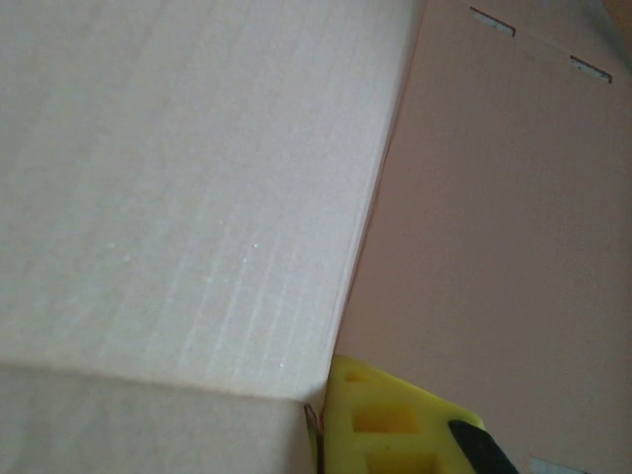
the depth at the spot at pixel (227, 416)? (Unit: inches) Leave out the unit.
2.3
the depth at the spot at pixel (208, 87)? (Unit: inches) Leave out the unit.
2.7
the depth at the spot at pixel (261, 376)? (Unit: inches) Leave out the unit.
2.6
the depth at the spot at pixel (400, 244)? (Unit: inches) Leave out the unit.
4.4
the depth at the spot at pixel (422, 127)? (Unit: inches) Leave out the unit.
4.8
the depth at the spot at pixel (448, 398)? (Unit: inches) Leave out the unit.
4.0
